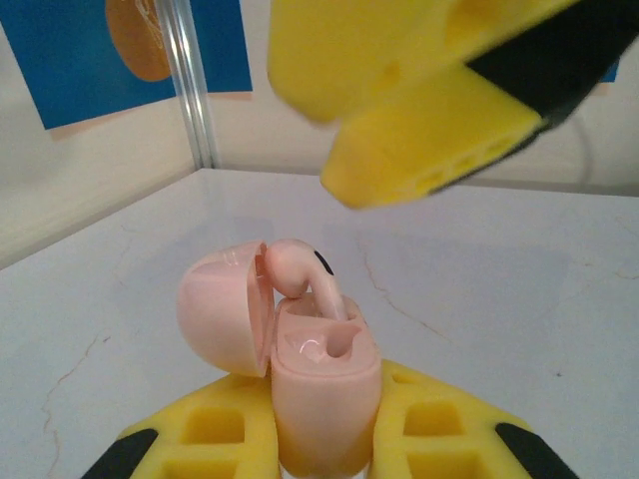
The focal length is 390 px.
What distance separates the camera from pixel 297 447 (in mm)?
67

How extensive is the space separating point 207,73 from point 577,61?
708mm

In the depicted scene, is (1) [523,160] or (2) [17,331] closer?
(2) [17,331]

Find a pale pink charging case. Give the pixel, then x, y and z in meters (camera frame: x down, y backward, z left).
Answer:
(324, 399), at (0.026, -0.063, -0.001)

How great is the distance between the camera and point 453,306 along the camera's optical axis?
1.057ft

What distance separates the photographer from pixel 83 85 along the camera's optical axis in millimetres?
546

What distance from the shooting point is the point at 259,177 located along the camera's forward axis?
25.87 inches

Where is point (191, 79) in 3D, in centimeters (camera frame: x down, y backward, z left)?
(-28.8, -70.4, 23.2)

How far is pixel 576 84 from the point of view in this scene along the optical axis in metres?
0.104

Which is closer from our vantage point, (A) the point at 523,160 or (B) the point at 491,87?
(B) the point at 491,87

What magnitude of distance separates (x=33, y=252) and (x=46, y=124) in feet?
0.553

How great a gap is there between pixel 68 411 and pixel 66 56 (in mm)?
478

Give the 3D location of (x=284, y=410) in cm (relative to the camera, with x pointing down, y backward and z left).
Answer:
(2.9, -6.7, 0.6)

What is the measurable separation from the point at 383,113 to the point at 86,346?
317mm

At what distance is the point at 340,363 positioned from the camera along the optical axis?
68mm

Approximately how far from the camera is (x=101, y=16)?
562mm

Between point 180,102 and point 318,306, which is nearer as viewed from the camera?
point 318,306

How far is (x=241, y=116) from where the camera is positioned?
71.6 centimetres
